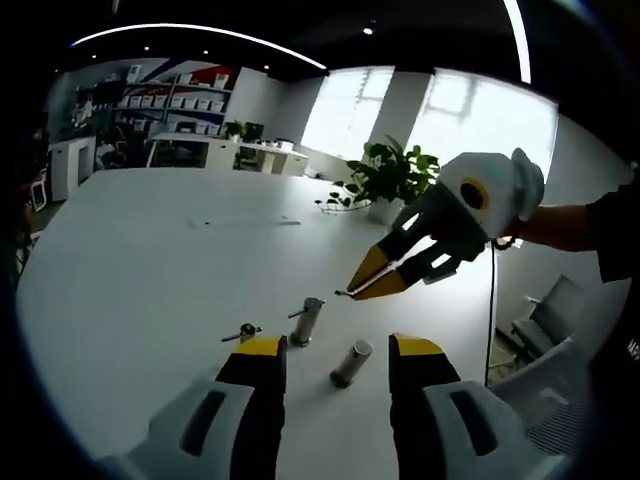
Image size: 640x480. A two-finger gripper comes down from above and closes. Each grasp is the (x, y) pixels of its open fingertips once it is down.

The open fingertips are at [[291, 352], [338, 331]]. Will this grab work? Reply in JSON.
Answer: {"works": false, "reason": "misses"}

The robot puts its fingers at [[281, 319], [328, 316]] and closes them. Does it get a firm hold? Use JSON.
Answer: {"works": true}

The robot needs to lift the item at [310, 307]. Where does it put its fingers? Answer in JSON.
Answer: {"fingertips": [[297, 303], [315, 343]]}

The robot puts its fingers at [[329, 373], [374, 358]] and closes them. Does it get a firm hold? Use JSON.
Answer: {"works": true}

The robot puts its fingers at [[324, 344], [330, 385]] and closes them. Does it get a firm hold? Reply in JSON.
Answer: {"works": false, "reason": "misses"}

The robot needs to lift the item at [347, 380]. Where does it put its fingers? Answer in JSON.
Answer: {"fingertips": [[335, 353], [368, 375]]}

